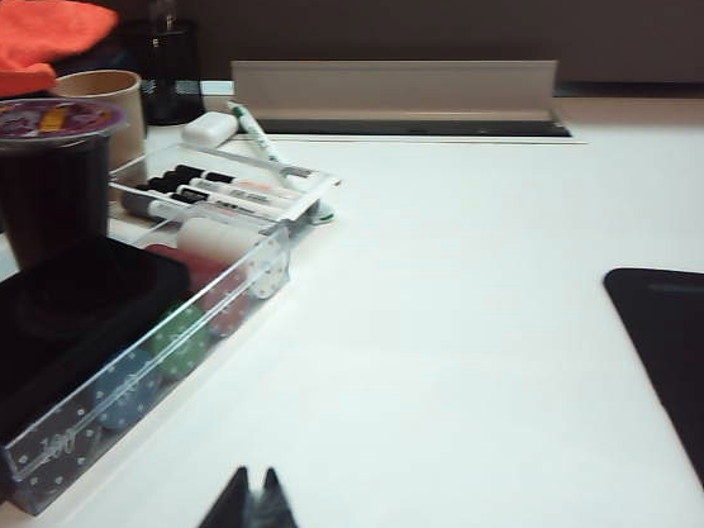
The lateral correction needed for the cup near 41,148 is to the left.
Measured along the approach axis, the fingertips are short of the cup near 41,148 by 0.212 metres.
